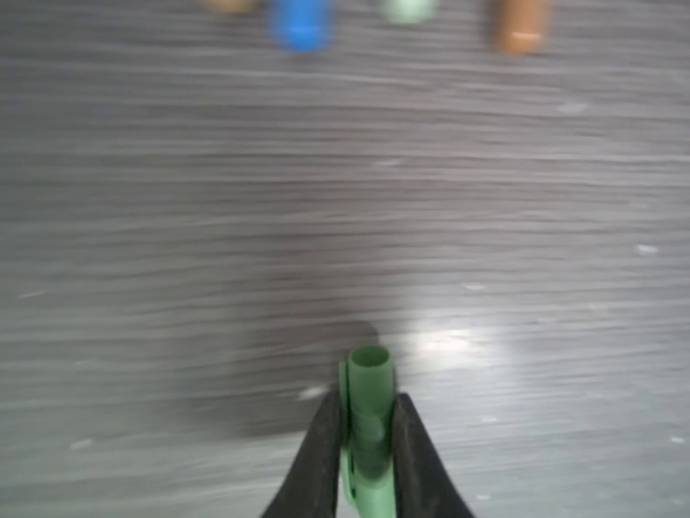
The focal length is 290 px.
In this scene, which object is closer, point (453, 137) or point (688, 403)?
point (453, 137)

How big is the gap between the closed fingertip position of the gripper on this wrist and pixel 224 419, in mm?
45

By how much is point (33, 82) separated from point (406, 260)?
103mm

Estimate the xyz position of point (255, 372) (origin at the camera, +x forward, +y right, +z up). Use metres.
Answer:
(0.095, -0.028, -0.033)

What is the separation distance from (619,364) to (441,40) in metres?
0.123

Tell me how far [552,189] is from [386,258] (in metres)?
0.055

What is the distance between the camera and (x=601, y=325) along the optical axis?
0.321ft

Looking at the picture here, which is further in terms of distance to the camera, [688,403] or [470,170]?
[688,403]

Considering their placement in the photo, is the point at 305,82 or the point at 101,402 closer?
the point at 305,82

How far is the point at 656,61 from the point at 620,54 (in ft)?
0.040

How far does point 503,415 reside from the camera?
4.14 inches

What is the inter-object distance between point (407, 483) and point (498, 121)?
0.299ft

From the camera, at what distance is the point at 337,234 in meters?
0.085

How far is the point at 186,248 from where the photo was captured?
0.084 m

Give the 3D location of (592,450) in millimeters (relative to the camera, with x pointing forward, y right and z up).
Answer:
(112, 99, -72)

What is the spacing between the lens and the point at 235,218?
0.272ft

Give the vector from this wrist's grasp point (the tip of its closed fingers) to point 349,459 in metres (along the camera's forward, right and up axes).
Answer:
(0.001, -0.004, -0.014)

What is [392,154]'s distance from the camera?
0.080 metres

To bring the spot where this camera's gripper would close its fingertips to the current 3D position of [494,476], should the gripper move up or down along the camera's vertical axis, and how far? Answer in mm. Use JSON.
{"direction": "down", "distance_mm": 32}

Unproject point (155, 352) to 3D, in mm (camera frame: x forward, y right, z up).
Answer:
(92, -57, -26)

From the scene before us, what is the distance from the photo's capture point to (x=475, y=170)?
8.2cm

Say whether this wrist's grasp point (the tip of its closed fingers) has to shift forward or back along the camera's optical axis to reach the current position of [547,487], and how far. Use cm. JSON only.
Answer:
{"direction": "forward", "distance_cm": 1.9}

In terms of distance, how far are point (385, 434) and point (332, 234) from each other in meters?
0.059

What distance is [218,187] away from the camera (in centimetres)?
8.1

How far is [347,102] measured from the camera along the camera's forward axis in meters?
0.076
